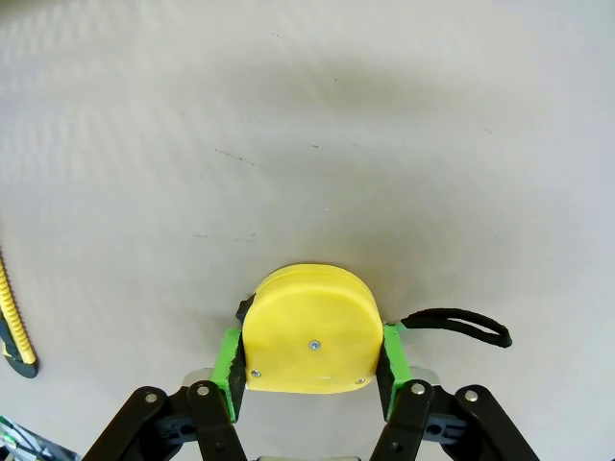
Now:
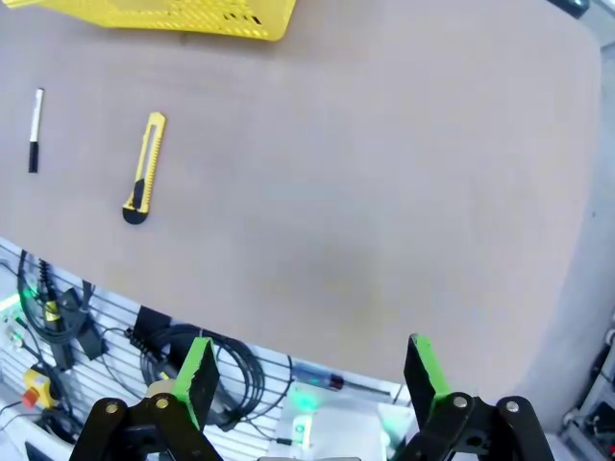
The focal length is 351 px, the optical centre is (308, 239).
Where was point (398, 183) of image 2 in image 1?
[534, 242]
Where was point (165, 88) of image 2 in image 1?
out of view
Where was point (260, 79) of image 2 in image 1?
[121, 31]
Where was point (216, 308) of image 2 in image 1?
out of view
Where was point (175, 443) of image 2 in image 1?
on the gripper
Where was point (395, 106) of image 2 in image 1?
[512, 35]
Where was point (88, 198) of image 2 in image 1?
out of view
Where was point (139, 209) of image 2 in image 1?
[22, 361]
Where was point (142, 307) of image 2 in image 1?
hidden
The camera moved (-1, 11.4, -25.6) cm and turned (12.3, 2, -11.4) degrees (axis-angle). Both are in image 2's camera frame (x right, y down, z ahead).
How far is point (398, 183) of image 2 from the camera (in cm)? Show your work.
Match in image 1: (534, 242)
Lens distortion: too large to triangulate
Depth ≈ 39.2 cm
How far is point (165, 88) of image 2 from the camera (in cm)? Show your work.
Match in image 1: out of view, so can't triangulate
Depth ≈ 39.4 cm
